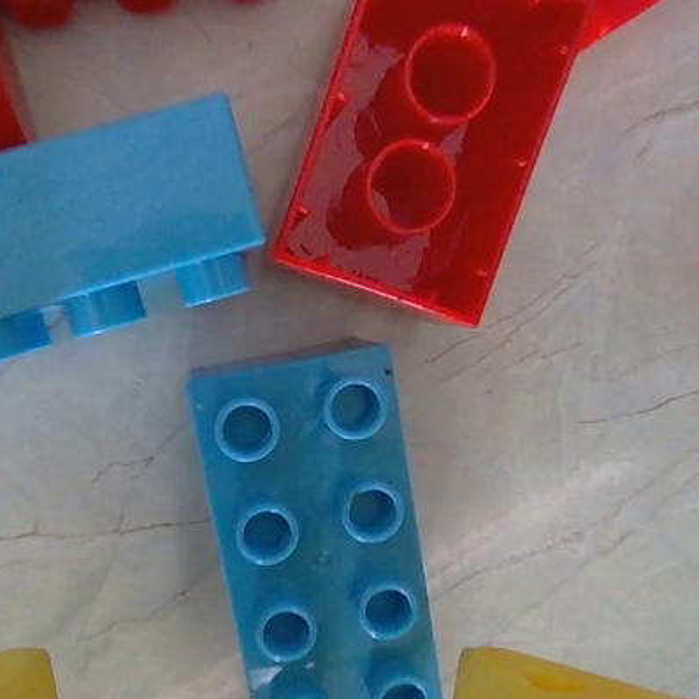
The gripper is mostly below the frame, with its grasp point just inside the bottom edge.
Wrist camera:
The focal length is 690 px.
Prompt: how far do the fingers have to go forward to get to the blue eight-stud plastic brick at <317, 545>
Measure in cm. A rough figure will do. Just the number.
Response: 2

